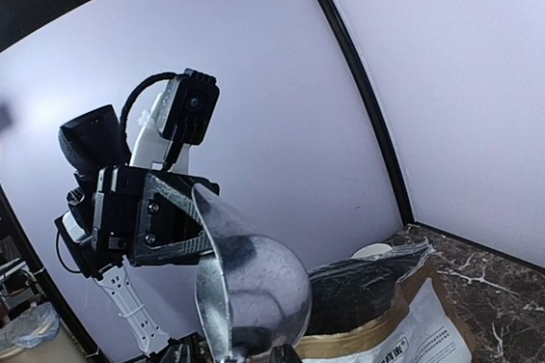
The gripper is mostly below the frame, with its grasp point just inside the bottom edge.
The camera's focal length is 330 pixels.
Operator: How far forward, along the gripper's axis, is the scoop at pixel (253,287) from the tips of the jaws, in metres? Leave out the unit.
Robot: 0.021
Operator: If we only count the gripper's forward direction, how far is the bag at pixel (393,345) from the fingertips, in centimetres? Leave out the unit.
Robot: 10.2
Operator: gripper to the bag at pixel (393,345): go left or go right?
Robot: right
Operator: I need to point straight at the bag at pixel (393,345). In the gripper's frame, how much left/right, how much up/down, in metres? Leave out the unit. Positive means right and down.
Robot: (0.144, 0.141)
